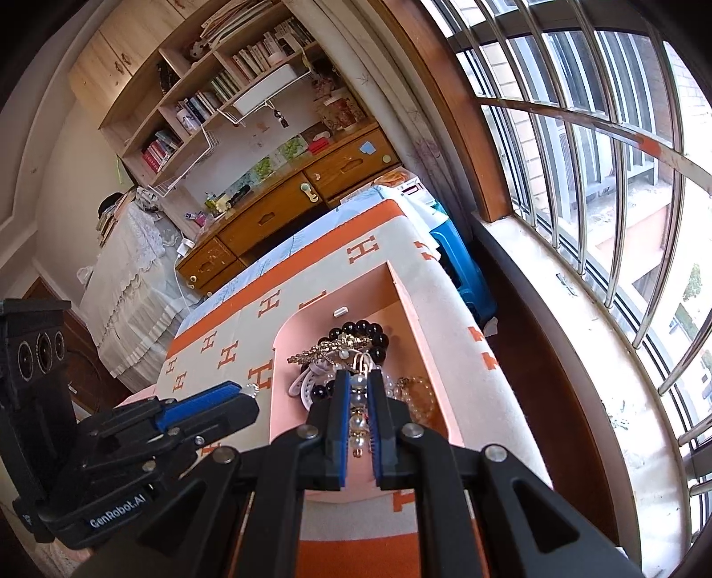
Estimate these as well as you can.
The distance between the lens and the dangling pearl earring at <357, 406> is 5 in.
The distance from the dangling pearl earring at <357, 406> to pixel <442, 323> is 5 in.
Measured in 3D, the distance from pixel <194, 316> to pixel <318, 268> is 18 in.
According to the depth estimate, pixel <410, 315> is 8 in from the camera.
